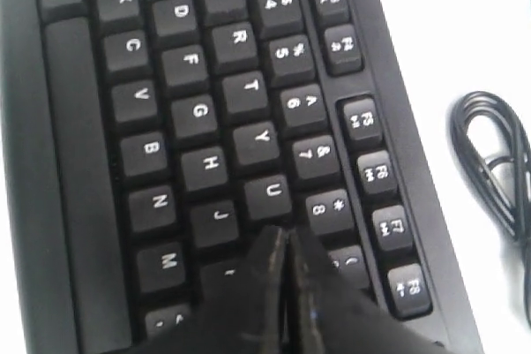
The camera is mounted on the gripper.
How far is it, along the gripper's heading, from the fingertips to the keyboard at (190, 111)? approx. 4.6 cm
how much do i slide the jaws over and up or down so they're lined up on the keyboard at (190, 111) 3.2 cm to the left / 3.6 cm up
